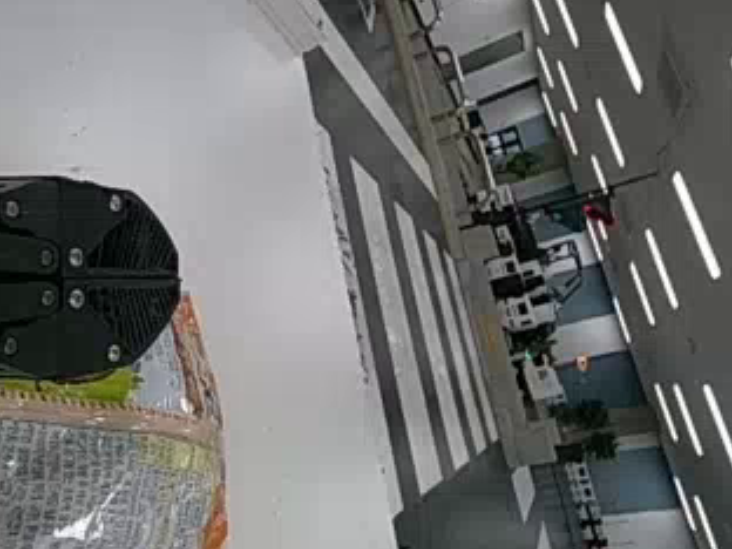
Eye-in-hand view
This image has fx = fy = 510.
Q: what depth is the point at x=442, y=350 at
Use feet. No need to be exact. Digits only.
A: 15
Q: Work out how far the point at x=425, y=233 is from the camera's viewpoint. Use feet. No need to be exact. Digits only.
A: 18
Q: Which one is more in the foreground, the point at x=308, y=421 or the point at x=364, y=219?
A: point at x=308, y=421
